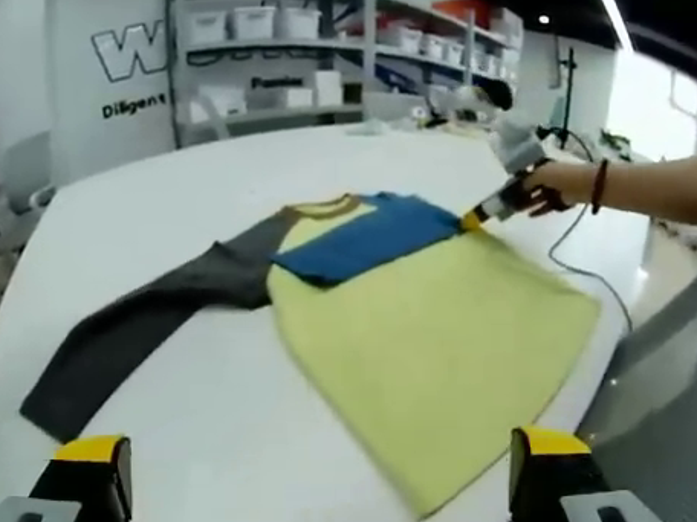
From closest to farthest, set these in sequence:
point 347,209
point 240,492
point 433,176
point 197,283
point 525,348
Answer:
1. point 240,492
2. point 525,348
3. point 197,283
4. point 347,209
5. point 433,176

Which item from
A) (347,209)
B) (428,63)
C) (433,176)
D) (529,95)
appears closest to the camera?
(347,209)

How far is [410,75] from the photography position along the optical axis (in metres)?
3.385

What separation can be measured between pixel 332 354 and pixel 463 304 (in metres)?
0.157

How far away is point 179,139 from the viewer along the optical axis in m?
2.263

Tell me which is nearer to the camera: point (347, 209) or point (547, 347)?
point (547, 347)

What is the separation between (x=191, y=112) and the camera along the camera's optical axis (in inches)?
69.95

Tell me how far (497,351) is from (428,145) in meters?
0.903

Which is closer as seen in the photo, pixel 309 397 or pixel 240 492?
pixel 240 492

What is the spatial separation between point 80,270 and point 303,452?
1.335 feet

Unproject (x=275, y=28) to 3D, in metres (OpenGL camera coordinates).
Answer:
(-0.476, 1.729, -1.895)

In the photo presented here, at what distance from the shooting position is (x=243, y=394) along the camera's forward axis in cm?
22.6

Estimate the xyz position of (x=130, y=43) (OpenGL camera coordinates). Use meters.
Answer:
(-1.574, 1.723, -1.630)

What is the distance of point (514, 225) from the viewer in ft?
1.723

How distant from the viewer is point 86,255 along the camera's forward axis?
382 millimetres

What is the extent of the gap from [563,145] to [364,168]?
6.095ft

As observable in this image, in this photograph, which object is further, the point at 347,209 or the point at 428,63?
the point at 428,63

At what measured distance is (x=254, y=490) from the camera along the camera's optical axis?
161 millimetres

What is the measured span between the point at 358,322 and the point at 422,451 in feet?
0.450

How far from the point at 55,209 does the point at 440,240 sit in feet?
2.863

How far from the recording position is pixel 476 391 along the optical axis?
238 mm

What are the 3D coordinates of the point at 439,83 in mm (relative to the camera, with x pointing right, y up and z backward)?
(1224, 2328, -3676)

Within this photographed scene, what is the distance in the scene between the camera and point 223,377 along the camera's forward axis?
0.778 ft
